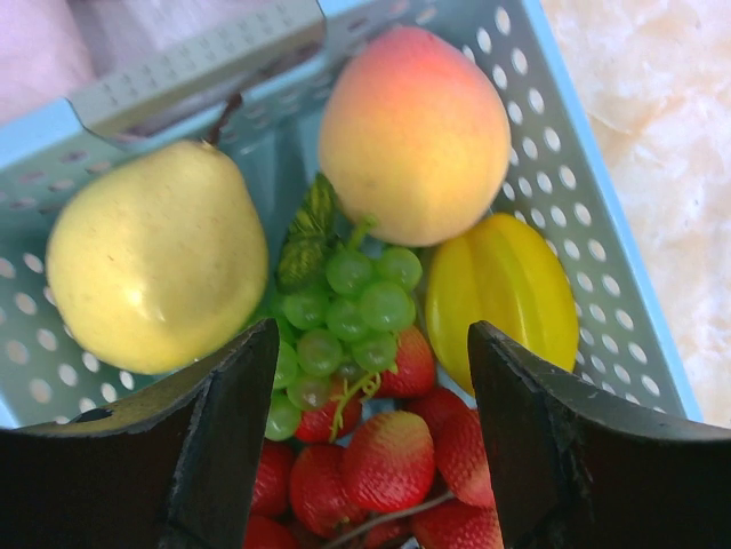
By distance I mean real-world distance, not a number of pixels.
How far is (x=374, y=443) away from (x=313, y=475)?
0.036m

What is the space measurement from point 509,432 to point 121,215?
0.135 meters

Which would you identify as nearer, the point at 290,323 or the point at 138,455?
the point at 138,455

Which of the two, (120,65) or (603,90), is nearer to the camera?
(120,65)

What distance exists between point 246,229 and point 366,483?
0.105 m

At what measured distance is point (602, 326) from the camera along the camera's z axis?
0.610 ft

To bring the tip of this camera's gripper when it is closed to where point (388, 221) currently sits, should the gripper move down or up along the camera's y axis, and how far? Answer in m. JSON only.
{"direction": "up", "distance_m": 0.039}

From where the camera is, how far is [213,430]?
0.303 feet

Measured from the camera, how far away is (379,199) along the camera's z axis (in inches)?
6.27

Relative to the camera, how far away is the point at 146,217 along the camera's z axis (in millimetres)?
147

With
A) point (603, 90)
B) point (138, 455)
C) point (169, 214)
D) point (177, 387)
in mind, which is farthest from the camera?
point (603, 90)

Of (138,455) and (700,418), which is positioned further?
(700,418)

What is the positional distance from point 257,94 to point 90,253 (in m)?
0.081

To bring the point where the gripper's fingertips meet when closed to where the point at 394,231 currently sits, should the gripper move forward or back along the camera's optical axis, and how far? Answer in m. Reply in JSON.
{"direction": "forward", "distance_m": 0.020}

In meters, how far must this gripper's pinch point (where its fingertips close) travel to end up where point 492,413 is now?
0.047

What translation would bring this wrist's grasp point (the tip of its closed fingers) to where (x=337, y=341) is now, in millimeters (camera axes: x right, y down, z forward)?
(-14, 7, 29)

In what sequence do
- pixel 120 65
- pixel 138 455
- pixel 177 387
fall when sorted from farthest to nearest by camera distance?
pixel 120 65, pixel 177 387, pixel 138 455

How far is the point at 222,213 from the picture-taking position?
15.9 cm

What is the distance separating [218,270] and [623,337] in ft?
0.518

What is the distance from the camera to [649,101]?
23.7 centimetres

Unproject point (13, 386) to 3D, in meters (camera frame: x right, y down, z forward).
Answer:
(-0.115, 0.036, 0.142)

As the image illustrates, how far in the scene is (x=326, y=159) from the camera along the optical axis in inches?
6.70

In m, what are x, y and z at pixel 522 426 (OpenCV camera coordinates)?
(0.033, 0.033, 0.096)

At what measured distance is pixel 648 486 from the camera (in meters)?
0.054

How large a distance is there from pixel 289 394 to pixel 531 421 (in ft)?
0.375

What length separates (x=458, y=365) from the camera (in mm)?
199

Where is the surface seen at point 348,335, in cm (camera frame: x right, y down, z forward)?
(-0.9, 2.4, 17.6)
